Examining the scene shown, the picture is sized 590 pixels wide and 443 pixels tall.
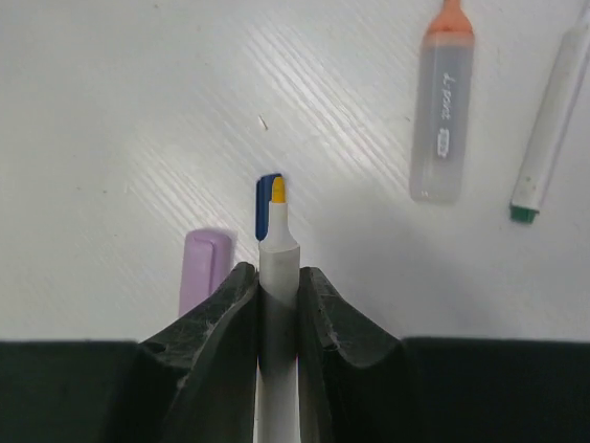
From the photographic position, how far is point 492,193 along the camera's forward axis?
0.20 m

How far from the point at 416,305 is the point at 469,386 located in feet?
0.63

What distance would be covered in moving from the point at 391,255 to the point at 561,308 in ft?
0.28

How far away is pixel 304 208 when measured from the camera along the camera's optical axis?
0.22m

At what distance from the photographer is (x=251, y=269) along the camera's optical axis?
0.13 meters

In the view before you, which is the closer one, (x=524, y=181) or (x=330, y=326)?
(x=330, y=326)

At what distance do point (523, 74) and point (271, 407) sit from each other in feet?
0.62

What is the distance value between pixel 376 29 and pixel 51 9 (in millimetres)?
185

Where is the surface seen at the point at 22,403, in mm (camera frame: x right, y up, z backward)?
(-20, -13, -29)

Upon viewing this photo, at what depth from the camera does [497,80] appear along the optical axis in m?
0.20

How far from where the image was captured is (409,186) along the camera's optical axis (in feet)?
0.69

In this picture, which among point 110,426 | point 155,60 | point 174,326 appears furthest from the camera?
point 155,60

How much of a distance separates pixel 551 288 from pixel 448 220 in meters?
0.06

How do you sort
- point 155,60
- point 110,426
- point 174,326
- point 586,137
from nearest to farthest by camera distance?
point 110,426 → point 174,326 → point 586,137 → point 155,60

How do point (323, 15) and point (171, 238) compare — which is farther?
point (171, 238)

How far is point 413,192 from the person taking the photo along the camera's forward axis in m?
0.21

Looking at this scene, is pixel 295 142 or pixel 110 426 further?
pixel 295 142

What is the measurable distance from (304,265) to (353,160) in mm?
61

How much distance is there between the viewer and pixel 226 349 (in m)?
0.07

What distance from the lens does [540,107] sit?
0.20m

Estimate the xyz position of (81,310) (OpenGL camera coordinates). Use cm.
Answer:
(-12.9, -5.4, -24.3)

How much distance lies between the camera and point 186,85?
224 millimetres

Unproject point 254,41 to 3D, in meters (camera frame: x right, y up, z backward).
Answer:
(-0.021, 0.095, -0.217)
